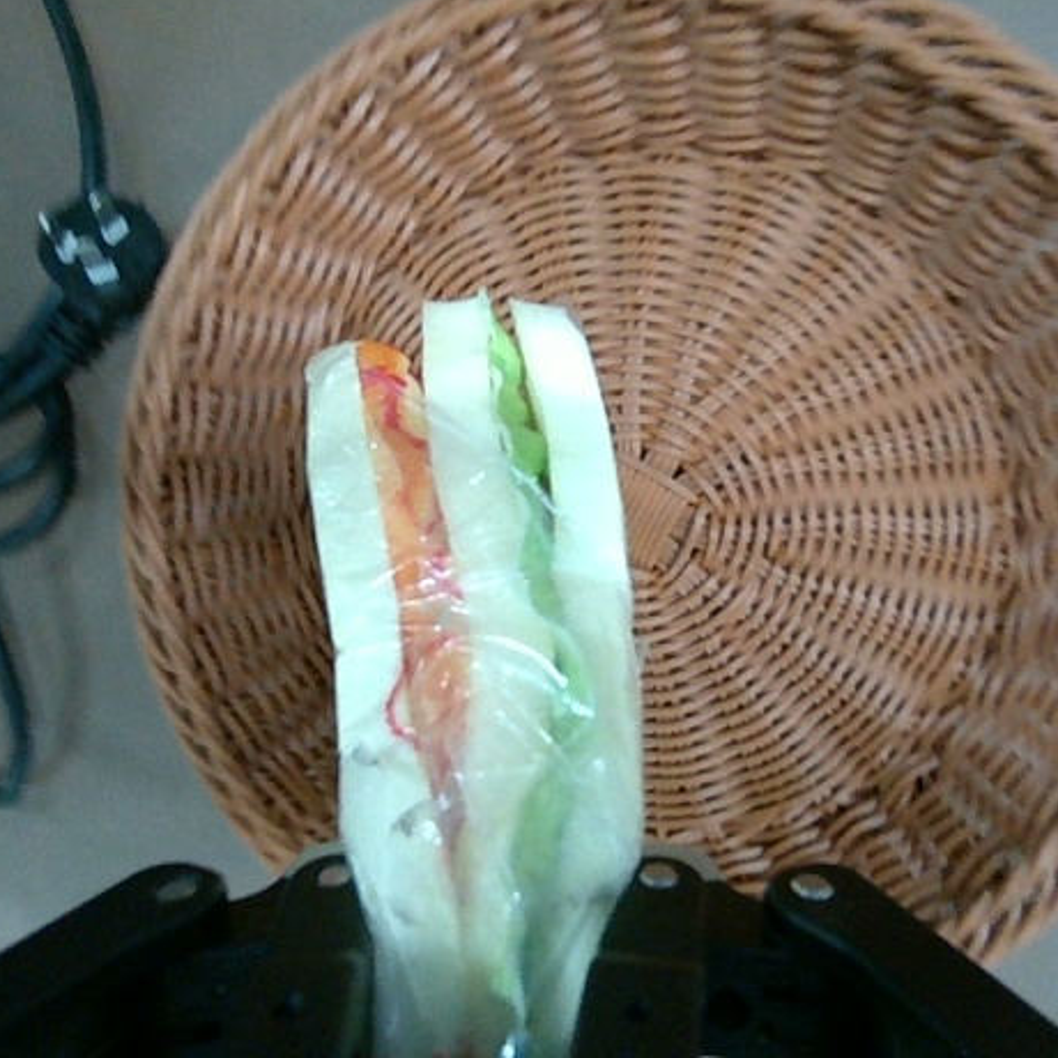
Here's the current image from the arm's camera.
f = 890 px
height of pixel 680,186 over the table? about 1.6 centimetres
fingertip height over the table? about 13.1 centimetres
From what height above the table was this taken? about 28.4 centimetres
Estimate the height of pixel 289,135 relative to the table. about 5.7 centimetres
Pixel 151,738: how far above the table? about 0.0 centimetres
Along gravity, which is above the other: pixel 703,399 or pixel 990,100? pixel 990,100
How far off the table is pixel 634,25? about 4.9 centimetres
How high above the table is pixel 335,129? about 4.9 centimetres
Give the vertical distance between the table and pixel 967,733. about 2.1 centimetres
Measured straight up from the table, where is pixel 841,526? about 1.7 centimetres
